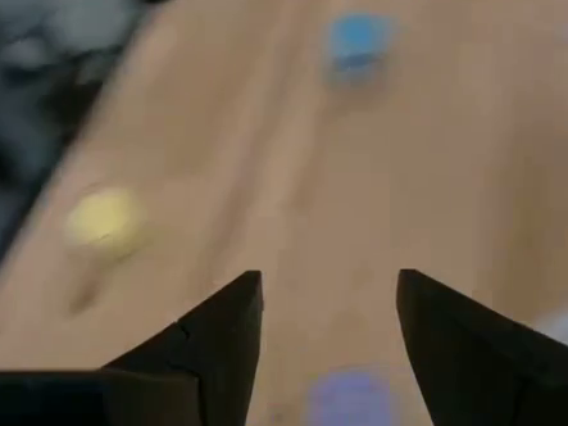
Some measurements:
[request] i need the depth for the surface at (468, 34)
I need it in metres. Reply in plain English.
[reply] The picture puts the surface at (468, 34) at a depth of 0.41 m.
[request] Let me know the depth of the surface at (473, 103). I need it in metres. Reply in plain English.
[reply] The surface at (473, 103) has a depth from the camera of 0.38 m.
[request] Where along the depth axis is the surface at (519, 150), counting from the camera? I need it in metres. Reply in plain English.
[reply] The range from the camera to the surface at (519, 150) is 0.35 m.
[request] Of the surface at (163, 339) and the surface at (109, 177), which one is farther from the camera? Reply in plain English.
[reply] Of the surface at (109, 177) and the surface at (163, 339), the one with the larger depth is the surface at (109, 177).
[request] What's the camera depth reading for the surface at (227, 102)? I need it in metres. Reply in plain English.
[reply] The depth of the surface at (227, 102) is 0.41 m.
